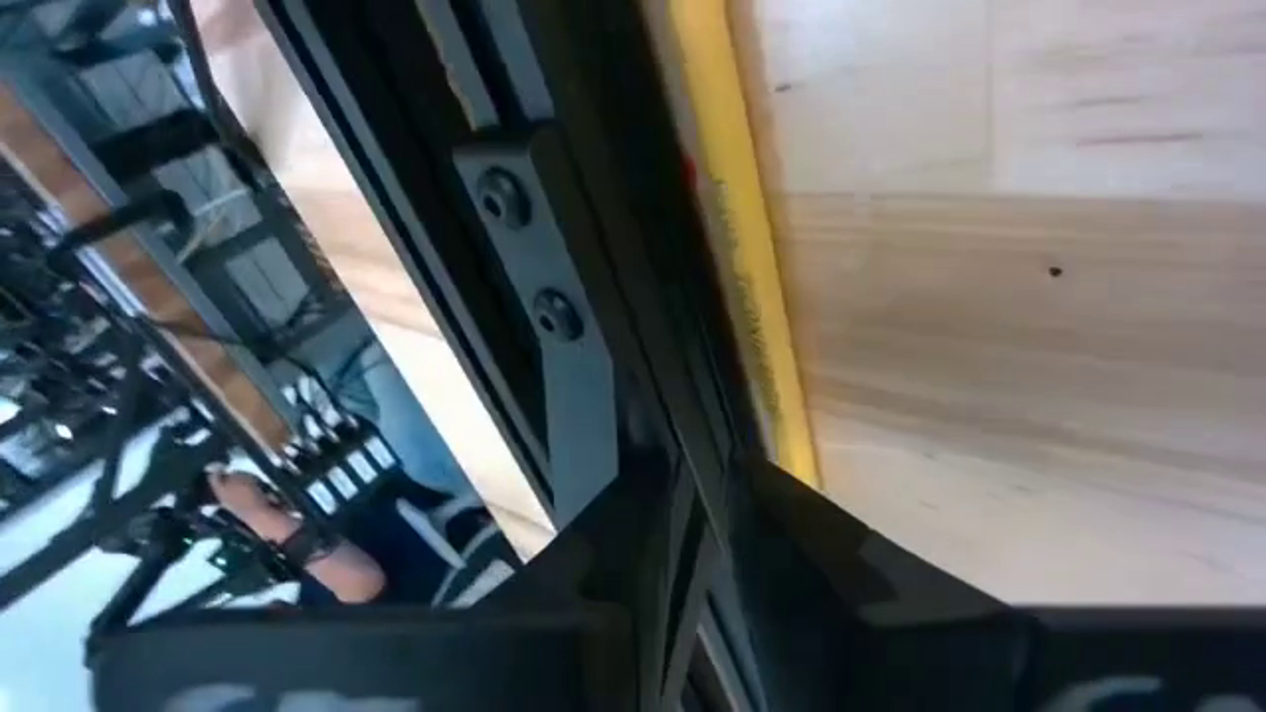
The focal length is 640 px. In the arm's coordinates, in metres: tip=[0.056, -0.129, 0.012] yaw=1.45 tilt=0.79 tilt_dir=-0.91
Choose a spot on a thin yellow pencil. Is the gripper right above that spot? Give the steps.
Thin yellow pencil: pixel (736, 238)
Where the gripper would land: (767, 380)
Offset right in the picture ≈ -0.012 m
Offset up in the picture ≈ 0.027 m
Picture right, in the arm's axes = (cos(yaw), sin(yaw)) = (cos(1.45), sin(1.45)) = (0.121, 0.993)
Picture up, in the arm's axes = (-sin(yaw), cos(yaw)) = (-0.993, 0.121)
Move = offset right × picture right + offset up × picture up = -0.012 × (0.121, 0.993) + 0.027 × (-0.993, 0.121) = (-0.028, -0.009) m
New position = tip + move = (0.056, -0.129) + (-0.028, -0.009) = (0.028, -0.138) m
Length of the move = √((-0.028)² + (-0.009)²) = 0.029 m
Lined up (within 0.02 m)? 0.029 ≥ 0.02, so no
